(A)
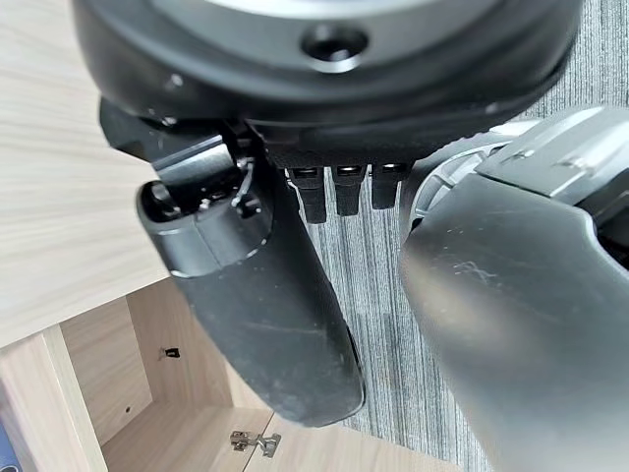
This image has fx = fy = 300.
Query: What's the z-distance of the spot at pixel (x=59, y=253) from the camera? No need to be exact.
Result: 265 millimeters
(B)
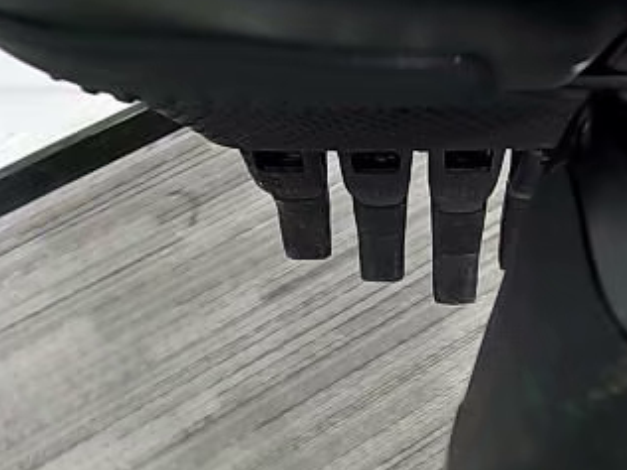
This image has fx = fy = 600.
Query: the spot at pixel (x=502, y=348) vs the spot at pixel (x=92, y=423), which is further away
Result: the spot at pixel (x=92, y=423)
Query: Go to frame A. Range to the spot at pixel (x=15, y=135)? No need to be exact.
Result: 240 millimeters
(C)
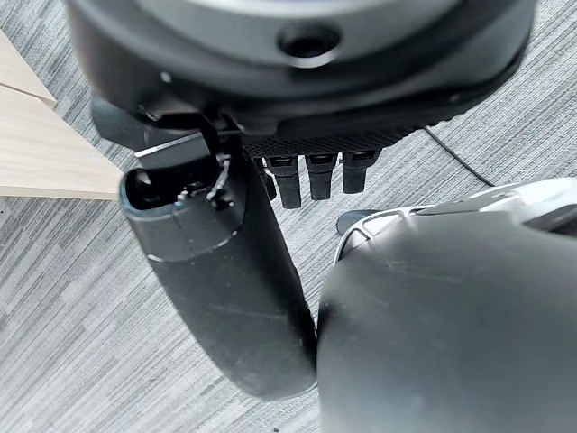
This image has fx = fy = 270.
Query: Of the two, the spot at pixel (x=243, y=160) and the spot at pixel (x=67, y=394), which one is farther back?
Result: the spot at pixel (x=67, y=394)
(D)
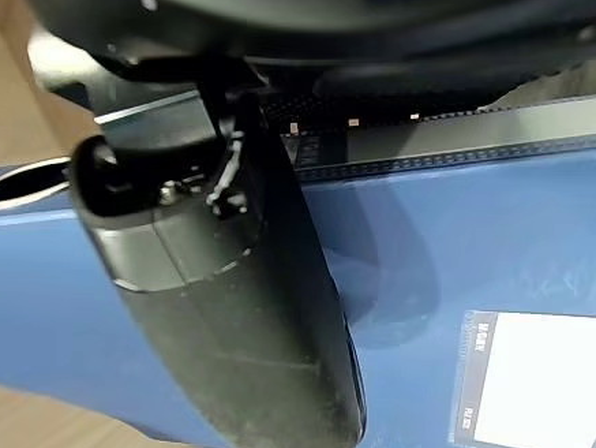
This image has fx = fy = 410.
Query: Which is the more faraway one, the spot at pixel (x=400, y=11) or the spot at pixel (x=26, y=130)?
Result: the spot at pixel (x=26, y=130)
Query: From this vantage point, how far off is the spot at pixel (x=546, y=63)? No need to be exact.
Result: 57 millimeters
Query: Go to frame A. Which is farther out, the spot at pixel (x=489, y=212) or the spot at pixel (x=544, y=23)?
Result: the spot at pixel (x=489, y=212)
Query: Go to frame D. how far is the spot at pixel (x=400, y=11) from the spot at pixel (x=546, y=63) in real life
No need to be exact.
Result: 27 millimeters
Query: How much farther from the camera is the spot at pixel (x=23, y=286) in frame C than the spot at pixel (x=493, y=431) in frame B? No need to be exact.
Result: 747 millimeters
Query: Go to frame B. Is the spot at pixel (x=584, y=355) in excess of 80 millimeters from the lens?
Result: nope
